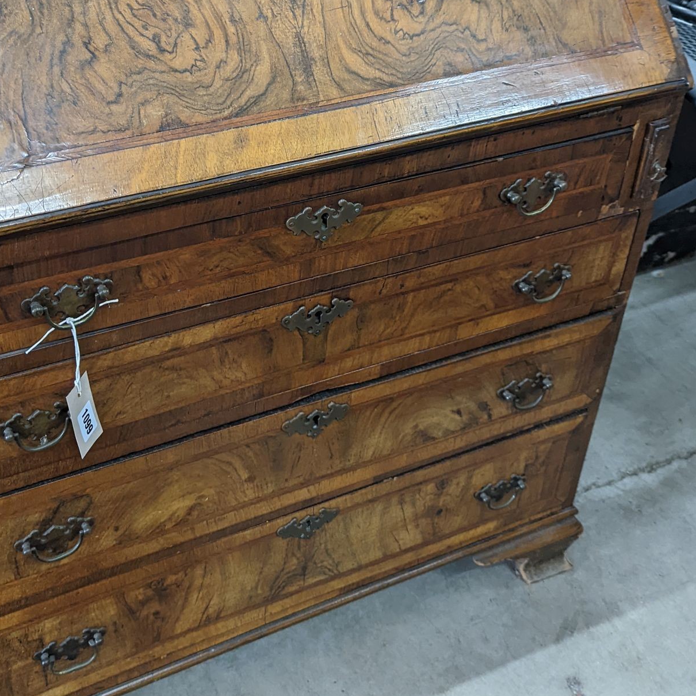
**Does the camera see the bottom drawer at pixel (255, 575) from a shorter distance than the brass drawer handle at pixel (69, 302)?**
No.

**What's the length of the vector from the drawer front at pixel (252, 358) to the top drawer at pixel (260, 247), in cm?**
Approx. 13.2 cm.

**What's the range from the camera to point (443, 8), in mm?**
Approx. 1278 mm.

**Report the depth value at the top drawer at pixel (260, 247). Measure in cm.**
Approx. 121.4 cm.

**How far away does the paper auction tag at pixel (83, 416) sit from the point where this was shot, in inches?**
Approx. 47.3 in.

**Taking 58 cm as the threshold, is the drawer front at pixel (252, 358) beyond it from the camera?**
Yes.

